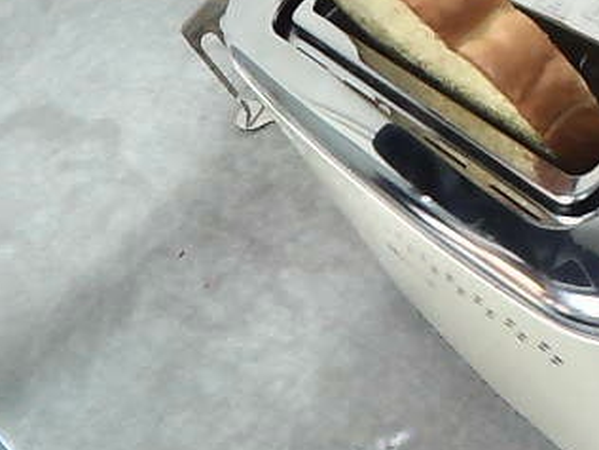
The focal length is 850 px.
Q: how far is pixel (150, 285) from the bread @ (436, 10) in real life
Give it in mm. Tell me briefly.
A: 380 mm
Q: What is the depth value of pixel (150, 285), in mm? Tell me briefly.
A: Around 554 mm.
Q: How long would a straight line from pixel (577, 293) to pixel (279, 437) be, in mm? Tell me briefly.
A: Around 272 mm, point to point.
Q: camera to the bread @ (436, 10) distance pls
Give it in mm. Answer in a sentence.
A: I'd say 207 mm.
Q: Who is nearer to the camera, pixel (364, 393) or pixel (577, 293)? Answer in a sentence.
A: Pixel (577, 293) is nearer.
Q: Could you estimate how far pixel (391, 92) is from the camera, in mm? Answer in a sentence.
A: Its depth is about 258 mm.
